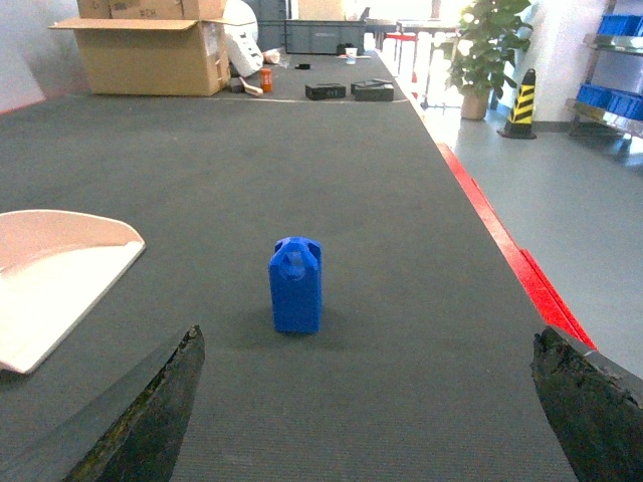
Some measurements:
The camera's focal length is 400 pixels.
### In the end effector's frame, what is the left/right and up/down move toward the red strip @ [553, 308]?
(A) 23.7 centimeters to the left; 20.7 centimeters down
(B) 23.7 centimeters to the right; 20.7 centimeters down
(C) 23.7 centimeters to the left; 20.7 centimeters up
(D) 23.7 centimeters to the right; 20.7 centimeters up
(B) 23.7 centimeters to the right; 20.7 centimeters down

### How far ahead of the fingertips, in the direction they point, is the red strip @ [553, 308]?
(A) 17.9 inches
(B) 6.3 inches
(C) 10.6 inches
(C) 10.6 inches

